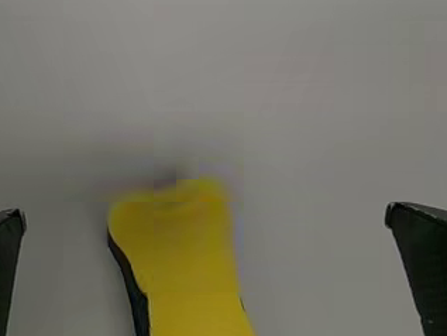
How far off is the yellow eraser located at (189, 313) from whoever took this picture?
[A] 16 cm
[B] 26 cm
[A] 16 cm
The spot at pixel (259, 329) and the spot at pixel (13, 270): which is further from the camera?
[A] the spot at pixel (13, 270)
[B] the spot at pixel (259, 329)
[B] the spot at pixel (259, 329)
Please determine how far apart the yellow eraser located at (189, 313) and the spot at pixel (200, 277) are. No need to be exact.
1 cm
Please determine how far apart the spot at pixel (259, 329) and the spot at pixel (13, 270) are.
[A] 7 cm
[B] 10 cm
[B] 10 cm
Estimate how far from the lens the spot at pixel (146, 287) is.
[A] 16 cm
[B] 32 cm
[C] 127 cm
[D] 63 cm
[A] 16 cm
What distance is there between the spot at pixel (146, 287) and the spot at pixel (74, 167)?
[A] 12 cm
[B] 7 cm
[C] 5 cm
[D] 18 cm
[C] 5 cm
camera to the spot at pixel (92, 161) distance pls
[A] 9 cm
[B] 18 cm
[B] 18 cm
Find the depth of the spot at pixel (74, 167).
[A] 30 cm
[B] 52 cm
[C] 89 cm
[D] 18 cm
[D] 18 cm
